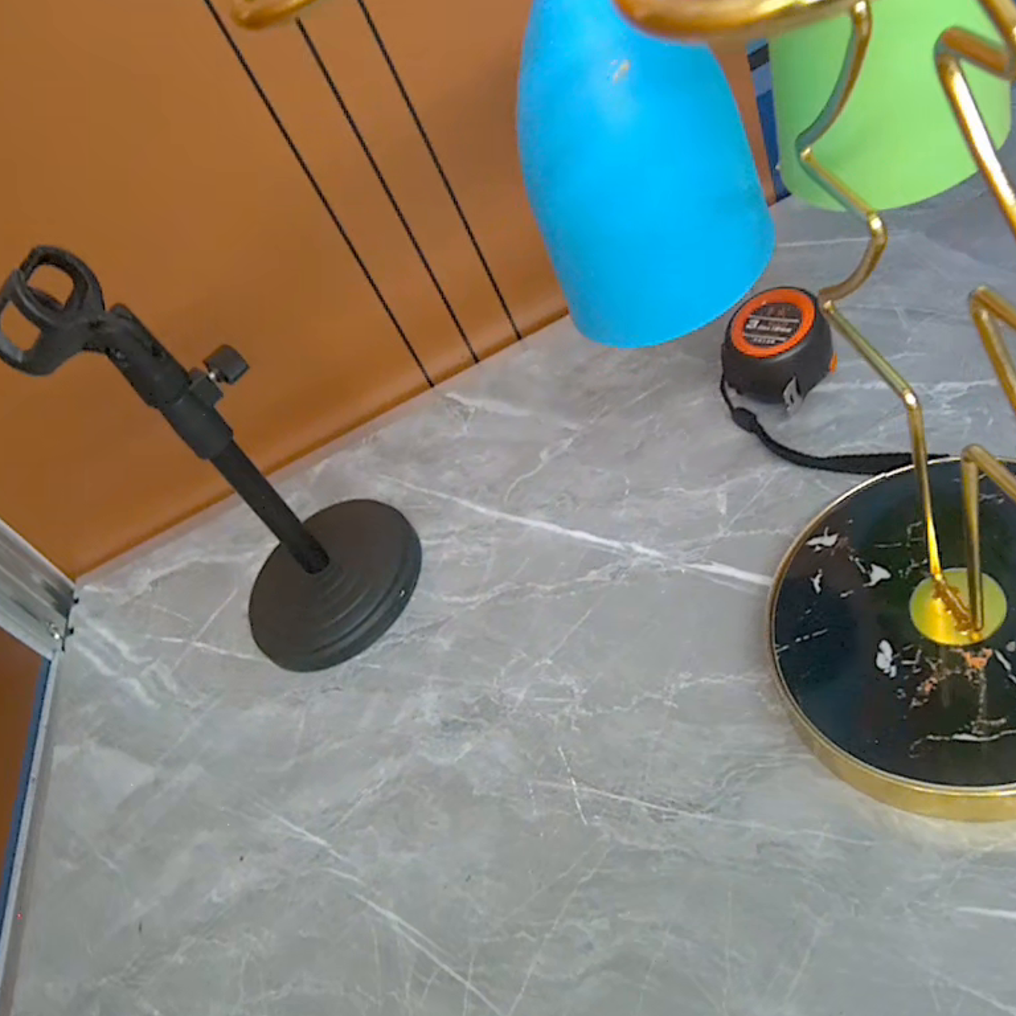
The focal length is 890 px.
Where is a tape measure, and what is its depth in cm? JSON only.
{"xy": [777, 341], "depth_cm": 46.4}
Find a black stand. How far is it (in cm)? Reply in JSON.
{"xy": [336, 578], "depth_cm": 51.2}
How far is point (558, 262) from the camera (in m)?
0.325
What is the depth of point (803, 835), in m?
0.352
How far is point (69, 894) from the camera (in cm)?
48.0
